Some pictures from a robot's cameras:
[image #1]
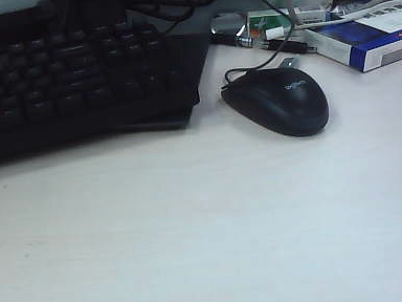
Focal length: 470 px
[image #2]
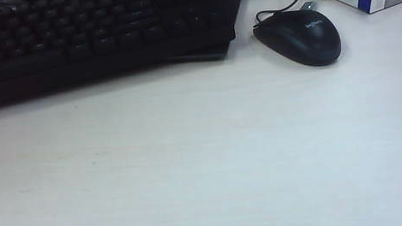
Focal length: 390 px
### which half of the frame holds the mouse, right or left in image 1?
Right.

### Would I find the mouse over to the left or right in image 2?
Right.

